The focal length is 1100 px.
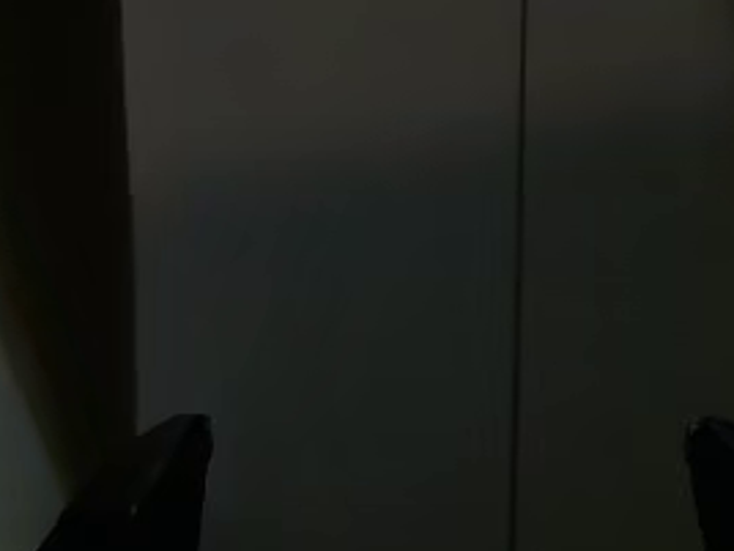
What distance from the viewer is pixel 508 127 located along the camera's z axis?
2.655ft

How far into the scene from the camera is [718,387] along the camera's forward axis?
0.735 meters

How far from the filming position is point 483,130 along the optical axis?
2.653 feet

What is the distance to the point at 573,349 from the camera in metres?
0.747

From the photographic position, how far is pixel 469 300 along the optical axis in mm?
762

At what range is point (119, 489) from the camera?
0.092 meters

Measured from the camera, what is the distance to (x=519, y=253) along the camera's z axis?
77.4cm
